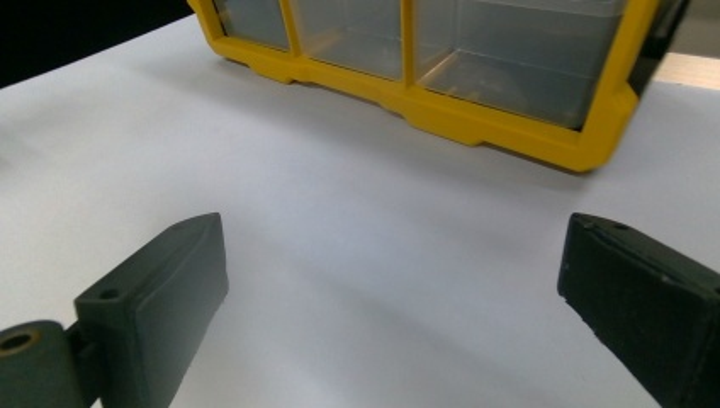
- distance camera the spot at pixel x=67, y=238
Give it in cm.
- 23.2 centimetres
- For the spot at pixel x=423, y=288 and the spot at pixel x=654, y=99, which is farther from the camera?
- the spot at pixel x=654, y=99
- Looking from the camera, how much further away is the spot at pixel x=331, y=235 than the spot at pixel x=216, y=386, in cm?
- 5.3 centimetres
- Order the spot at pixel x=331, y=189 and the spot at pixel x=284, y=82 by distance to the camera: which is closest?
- the spot at pixel x=331, y=189
